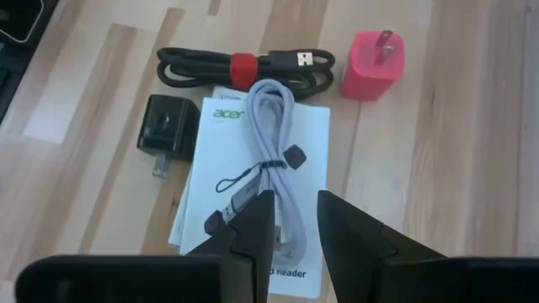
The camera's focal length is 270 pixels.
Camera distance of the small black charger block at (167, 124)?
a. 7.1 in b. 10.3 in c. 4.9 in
a
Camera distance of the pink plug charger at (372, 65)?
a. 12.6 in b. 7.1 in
b
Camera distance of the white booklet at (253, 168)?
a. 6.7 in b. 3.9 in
a
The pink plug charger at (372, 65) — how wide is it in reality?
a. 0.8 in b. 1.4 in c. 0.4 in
b
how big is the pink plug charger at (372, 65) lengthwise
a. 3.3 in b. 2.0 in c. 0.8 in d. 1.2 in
b
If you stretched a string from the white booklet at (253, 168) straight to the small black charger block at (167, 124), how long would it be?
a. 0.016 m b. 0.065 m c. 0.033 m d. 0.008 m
b
